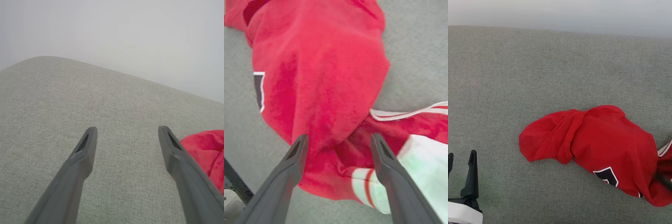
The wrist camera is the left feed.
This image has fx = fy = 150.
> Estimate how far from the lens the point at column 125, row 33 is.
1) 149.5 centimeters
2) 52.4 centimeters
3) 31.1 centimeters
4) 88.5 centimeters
2
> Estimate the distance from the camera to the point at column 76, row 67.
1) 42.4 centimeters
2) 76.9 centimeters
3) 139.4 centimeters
1
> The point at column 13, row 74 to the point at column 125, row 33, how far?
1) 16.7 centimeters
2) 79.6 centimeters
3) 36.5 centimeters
3
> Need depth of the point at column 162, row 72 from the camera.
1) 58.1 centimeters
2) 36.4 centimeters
1
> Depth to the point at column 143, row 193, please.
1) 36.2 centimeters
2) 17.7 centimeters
2
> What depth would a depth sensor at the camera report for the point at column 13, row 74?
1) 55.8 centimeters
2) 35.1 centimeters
2
